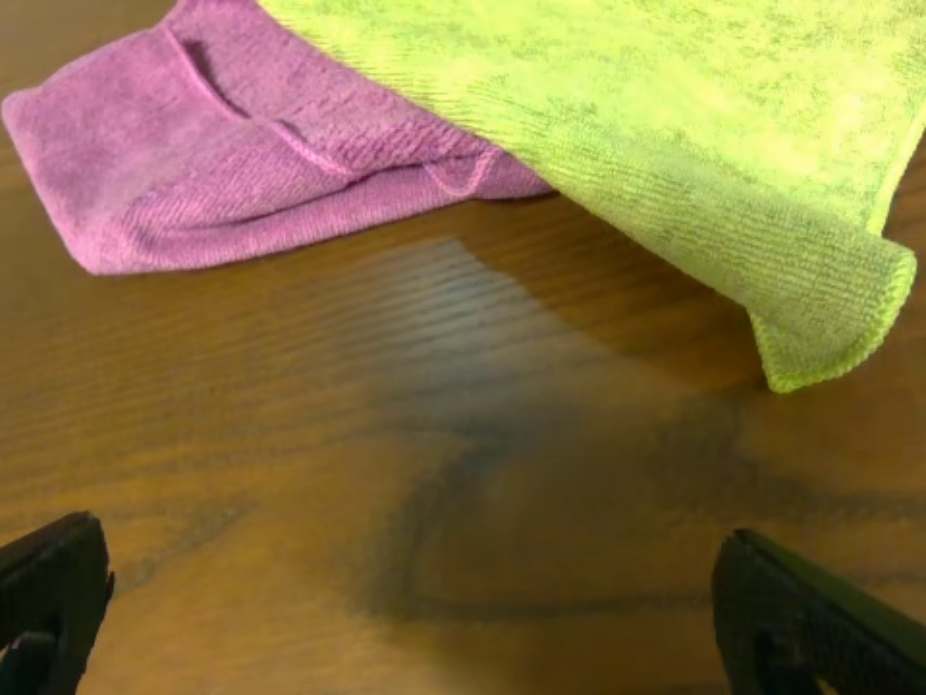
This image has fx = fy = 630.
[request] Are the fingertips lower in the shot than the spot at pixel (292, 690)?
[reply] no
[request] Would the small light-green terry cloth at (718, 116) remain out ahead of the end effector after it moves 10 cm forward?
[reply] yes
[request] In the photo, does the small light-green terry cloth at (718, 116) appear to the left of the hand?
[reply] no
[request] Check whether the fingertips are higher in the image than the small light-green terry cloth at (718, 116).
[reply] no
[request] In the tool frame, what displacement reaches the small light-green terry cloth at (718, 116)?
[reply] right 10.4 cm, then up 5.4 cm, then forward 15.1 cm
